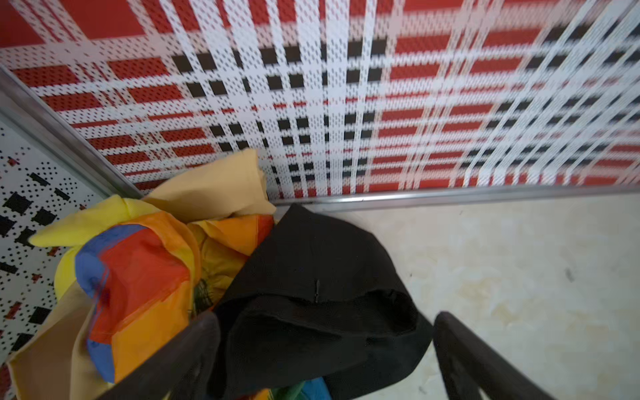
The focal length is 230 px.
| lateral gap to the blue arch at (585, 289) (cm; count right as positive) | can't see any blue arch |
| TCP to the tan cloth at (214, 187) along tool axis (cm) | 21.6 |
